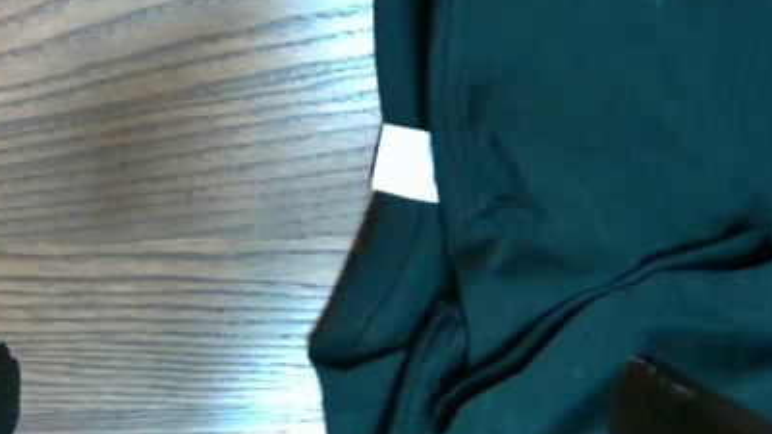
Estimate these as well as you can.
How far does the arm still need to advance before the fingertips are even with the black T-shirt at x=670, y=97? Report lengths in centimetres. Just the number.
15.9
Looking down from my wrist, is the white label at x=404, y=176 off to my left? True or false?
False.
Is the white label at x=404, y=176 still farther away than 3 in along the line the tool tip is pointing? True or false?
True.
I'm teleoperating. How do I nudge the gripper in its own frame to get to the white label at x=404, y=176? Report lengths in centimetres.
3.4 to the right, 4.3 down, 14.5 forward
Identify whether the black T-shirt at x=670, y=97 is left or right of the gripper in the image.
right
